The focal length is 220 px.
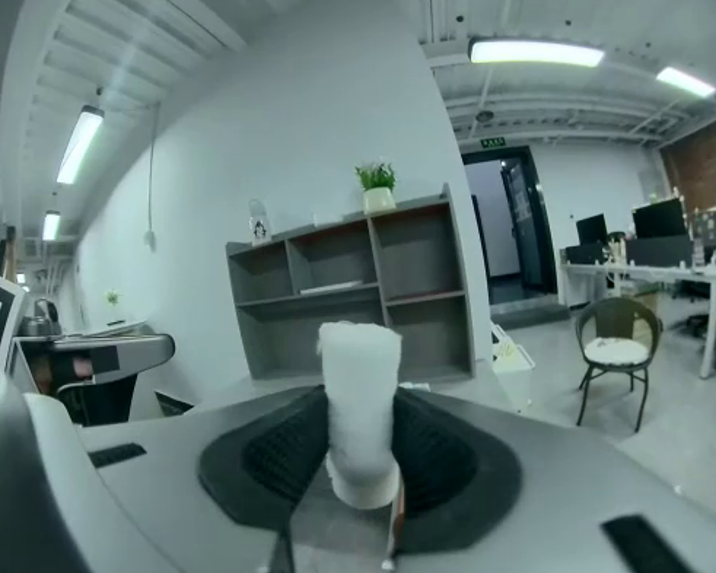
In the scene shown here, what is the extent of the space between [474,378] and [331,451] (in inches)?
25.58

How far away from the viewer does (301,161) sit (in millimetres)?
826

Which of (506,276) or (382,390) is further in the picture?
(506,276)

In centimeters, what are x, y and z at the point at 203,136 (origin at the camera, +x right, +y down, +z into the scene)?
(-91.5, -88.3, 98.9)

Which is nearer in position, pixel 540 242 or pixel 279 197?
pixel 279 197

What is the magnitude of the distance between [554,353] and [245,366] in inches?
103.85

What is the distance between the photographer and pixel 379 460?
0.326 ft

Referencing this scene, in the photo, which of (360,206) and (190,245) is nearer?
(360,206)

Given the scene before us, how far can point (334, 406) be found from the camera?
0.337 ft

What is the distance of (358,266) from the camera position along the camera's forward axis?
0.81m

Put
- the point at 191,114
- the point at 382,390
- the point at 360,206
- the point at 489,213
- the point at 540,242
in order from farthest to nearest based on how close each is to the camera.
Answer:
1. the point at 489,213
2. the point at 540,242
3. the point at 191,114
4. the point at 360,206
5. the point at 382,390

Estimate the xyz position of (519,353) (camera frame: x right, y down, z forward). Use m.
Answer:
(0.873, 0.366, 1.007)

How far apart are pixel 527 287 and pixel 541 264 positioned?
61.2 centimetres

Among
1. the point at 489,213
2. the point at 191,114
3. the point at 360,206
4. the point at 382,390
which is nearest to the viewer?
the point at 382,390

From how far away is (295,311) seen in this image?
2.947 ft

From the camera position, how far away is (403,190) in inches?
28.79

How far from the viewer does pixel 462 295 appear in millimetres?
618

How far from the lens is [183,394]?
4.200 ft

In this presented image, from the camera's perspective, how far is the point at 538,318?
2.63 meters

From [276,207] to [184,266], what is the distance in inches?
29.35

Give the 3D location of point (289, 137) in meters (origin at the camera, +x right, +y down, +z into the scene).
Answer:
(-0.300, -0.648, 0.829)

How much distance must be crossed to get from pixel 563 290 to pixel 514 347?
2727 mm

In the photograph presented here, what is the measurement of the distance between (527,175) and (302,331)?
389.8 cm
